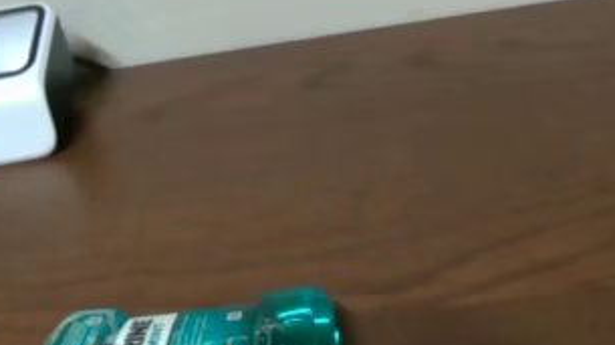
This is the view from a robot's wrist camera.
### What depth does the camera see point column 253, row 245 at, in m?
approx. 0.376 metres

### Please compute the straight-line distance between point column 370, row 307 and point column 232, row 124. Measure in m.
approx. 0.214 metres

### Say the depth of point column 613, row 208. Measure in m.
approx. 0.355 metres

